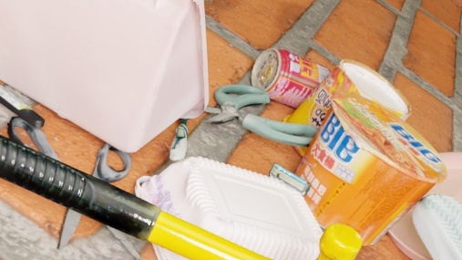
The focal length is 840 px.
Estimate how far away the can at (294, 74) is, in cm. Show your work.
Endpoints: (255, 61), (314, 90)
True span ≈ 8.7 cm
Span in the image = √((314 − 255)² + (90 − 61)²) = 66 px
Depth = focal length × true span / span in the image = 840 × 8.7 / 66 = 110.7 cm
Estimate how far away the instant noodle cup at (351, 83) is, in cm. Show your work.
Endpoints: (284, 118), (409, 108)
True span ≈ 15.6 cm
Span in the image = √((409 − 284)² + (118 − 108)²) = 125 px
Depth = focal length × true span / span in the image = 840 × 15.6 / 125 = 104.8 cm
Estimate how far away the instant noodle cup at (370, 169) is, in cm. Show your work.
Endpoints: (323, 119), (443, 180)
True span ≈ 14.8 cm
Span in the image = √((443 − 323)² + (180 − 119)²) = 135 px
Depth = focal length × true span / span in the image = 840 × 14.8 / 135 = 92.1 cm
